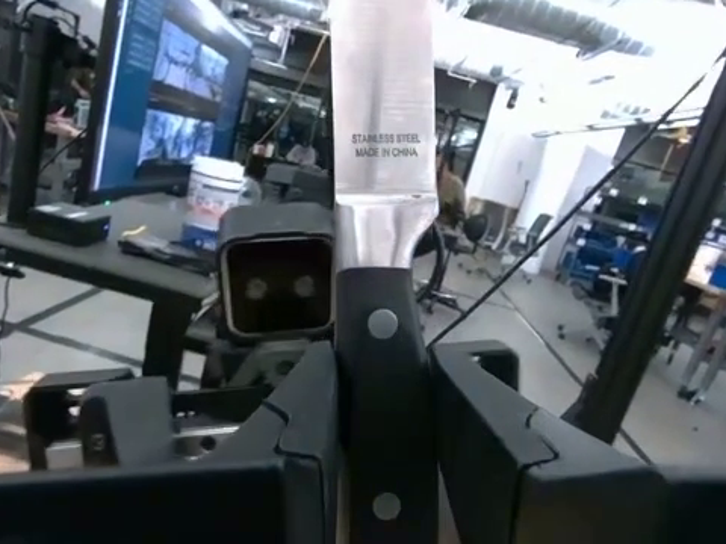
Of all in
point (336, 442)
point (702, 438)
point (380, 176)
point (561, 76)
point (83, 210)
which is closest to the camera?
point (336, 442)

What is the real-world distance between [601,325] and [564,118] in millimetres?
2248

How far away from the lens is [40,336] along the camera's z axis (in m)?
2.497

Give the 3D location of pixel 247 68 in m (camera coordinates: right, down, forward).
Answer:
(-0.338, -0.592, 1.410)

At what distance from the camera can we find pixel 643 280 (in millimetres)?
502

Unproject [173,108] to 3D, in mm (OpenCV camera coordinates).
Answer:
(-399, -344, 1008)

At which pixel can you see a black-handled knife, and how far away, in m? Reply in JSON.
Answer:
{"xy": [380, 180], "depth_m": 0.104}

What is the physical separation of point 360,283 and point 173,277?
0.898 m

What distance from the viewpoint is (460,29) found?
5137 mm

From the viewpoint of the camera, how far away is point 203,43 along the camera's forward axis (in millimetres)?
1068

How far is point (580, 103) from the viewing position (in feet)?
17.481

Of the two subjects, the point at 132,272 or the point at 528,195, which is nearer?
the point at 132,272

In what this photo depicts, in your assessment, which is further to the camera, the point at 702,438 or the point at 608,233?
the point at 608,233

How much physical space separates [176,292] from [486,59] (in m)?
5.212

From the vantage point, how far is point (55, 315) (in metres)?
2.773

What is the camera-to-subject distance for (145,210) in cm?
117.7

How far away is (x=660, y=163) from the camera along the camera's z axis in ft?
17.532

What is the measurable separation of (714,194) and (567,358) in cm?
407.0
